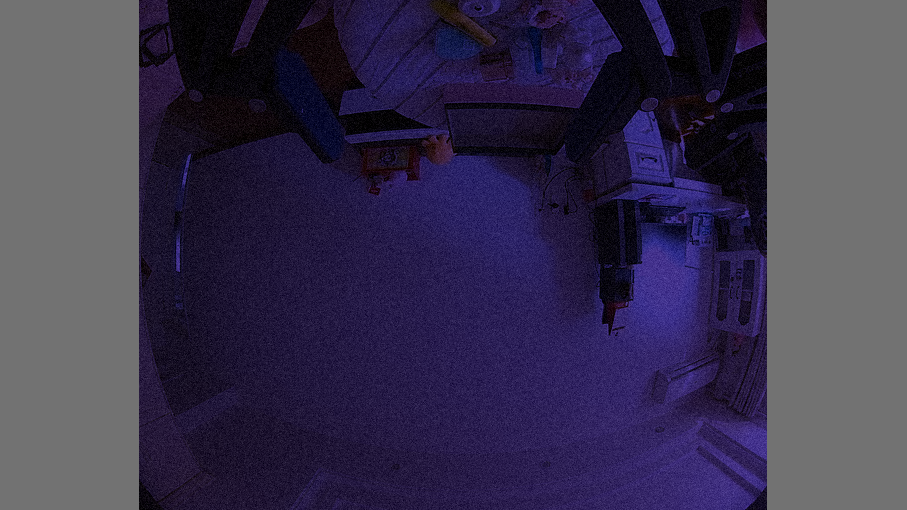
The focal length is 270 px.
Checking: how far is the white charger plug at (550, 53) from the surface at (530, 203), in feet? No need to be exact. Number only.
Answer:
4
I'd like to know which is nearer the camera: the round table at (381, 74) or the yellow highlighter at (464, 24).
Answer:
yellow highlighter
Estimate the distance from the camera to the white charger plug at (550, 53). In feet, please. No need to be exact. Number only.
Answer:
1
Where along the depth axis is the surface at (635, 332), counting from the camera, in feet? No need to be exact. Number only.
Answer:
5
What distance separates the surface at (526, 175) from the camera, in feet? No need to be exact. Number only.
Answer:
5
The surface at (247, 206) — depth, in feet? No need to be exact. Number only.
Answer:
6
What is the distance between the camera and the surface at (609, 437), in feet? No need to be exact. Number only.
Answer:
5
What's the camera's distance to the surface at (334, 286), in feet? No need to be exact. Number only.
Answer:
6
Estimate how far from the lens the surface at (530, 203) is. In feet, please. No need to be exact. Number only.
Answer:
5
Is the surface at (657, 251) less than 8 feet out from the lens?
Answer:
yes
